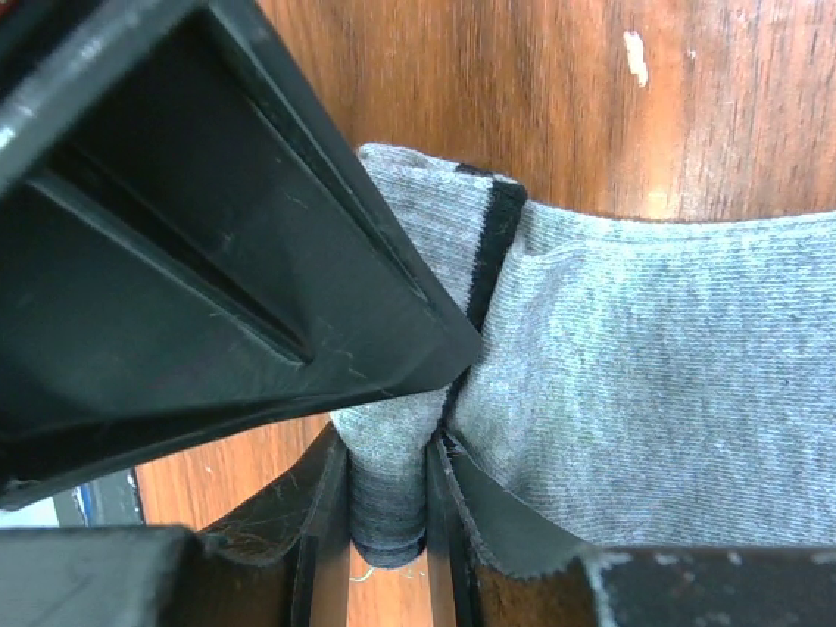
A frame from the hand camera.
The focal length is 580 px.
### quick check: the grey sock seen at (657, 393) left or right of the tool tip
right

